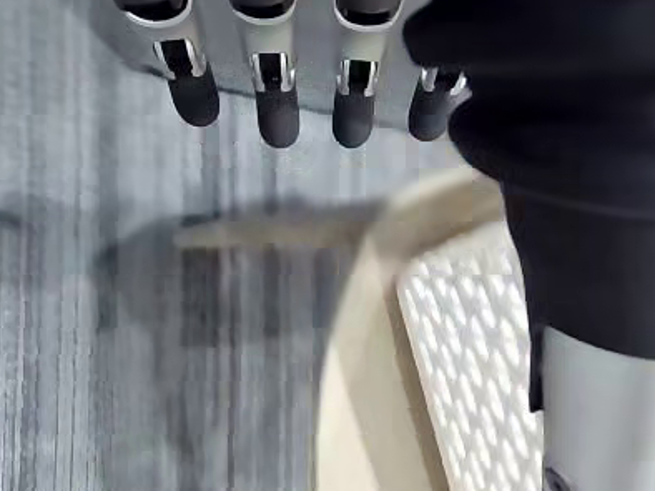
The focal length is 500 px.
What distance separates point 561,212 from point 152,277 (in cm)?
58.2

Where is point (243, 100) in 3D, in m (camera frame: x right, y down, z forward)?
(-0.106, -0.184, 0.638)

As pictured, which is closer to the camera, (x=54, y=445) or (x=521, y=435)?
(x=521, y=435)

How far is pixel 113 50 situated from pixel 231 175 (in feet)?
0.610

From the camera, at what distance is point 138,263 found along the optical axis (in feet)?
1.930

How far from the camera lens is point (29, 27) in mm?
536

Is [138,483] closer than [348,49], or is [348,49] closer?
[348,49]

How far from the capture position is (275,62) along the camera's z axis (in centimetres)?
14.2

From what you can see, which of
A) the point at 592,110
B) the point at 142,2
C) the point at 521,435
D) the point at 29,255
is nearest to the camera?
the point at 592,110

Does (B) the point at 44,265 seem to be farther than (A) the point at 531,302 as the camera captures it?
Yes

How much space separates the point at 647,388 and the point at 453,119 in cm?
4.4

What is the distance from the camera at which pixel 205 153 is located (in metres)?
0.618

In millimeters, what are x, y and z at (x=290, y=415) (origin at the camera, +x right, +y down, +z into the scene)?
(-46, 216, 670)

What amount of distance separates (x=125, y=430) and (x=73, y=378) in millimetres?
79

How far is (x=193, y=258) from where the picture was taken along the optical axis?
614mm

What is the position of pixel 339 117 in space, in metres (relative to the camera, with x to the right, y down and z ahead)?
(0.004, -0.044, 0.168)

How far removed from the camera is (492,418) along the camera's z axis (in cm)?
23.7

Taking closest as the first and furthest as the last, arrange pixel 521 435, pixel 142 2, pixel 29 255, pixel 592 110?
pixel 592 110 < pixel 142 2 < pixel 521 435 < pixel 29 255

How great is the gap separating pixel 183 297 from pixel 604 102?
59.8cm

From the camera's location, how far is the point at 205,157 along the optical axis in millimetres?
618

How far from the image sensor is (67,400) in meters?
0.561

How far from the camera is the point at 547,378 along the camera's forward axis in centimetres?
7.3

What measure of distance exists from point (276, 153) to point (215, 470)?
389 millimetres
